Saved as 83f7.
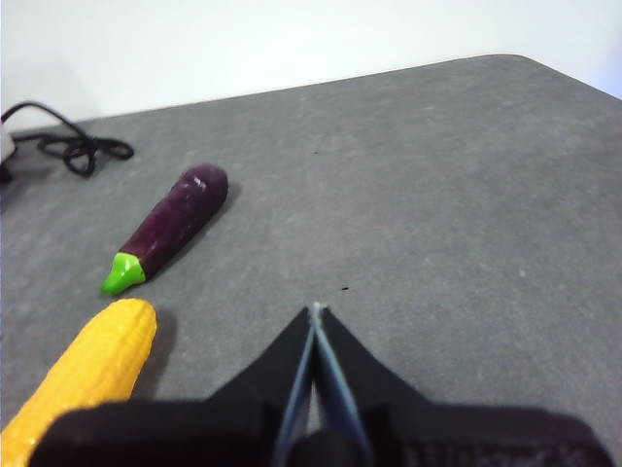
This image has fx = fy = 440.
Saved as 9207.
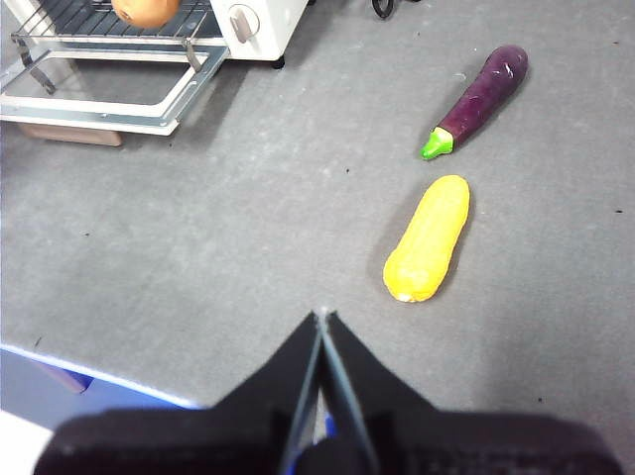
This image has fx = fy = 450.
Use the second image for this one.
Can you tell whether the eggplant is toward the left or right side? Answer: right
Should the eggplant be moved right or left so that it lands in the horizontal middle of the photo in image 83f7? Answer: right
